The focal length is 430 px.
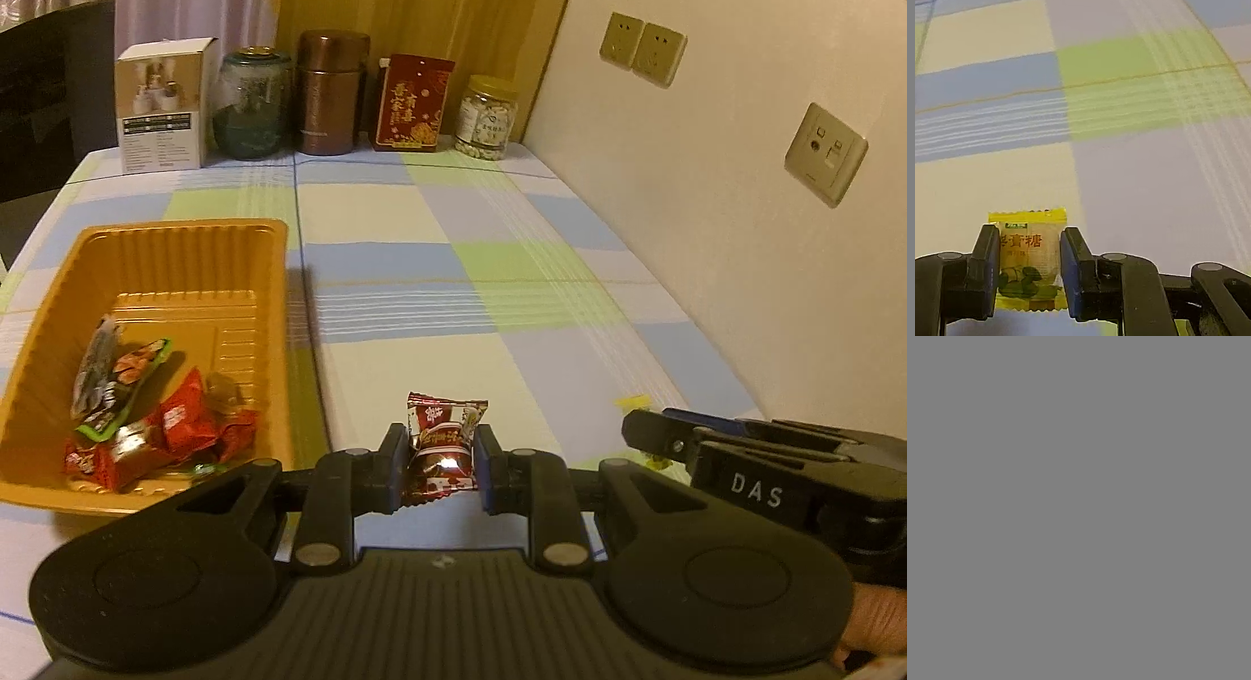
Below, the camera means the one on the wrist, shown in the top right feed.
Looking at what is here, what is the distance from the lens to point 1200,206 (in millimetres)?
316

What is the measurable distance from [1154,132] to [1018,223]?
0.247m

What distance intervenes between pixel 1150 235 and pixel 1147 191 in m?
0.040

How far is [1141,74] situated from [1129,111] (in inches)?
2.24

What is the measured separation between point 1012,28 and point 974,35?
49 mm

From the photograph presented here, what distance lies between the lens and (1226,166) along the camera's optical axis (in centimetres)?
33.7

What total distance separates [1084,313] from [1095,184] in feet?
0.806

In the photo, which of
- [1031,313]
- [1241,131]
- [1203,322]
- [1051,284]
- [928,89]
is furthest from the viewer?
[928,89]

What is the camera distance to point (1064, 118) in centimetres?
39.7

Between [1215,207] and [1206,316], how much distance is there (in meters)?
0.245

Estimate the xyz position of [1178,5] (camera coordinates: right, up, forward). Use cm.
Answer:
(12.4, 20.0, 51.3)

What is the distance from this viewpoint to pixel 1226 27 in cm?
47.0

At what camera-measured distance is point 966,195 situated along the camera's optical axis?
1.144ft

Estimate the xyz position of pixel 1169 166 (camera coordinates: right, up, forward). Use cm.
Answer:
(6.9, 0.1, 34.5)

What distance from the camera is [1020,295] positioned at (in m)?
0.132

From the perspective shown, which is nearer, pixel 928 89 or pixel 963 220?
pixel 963 220

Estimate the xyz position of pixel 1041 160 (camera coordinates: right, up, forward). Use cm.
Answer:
(-3.4, 0.6, 36.5)

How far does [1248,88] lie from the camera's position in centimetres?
39.6

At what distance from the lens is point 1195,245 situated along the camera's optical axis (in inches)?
11.60

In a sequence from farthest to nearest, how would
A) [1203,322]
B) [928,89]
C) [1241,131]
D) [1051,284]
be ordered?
[928,89] > [1241,131] > [1051,284] > [1203,322]

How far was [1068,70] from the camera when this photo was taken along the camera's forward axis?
0.448 meters

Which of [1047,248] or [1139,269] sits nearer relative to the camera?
[1139,269]
